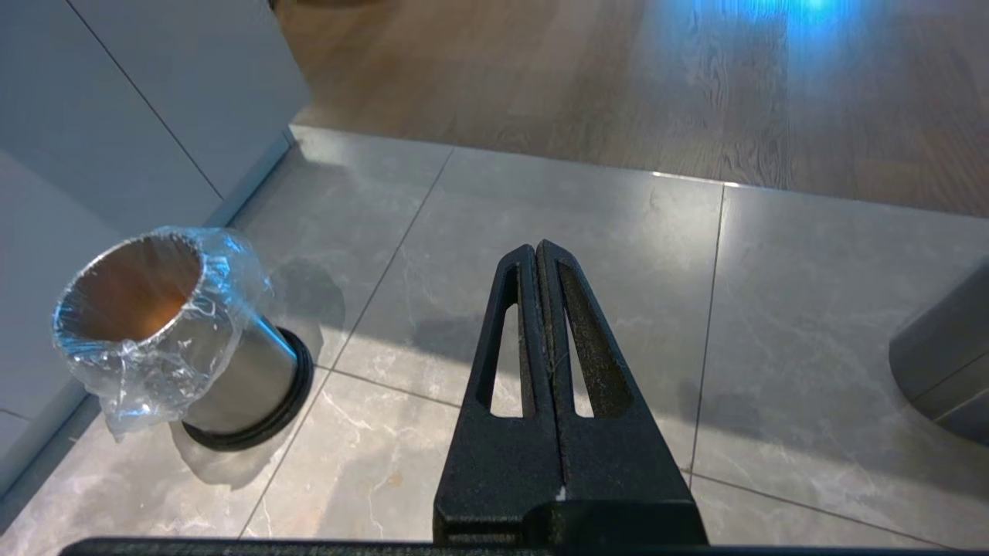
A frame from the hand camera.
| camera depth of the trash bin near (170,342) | 58.1 cm. |
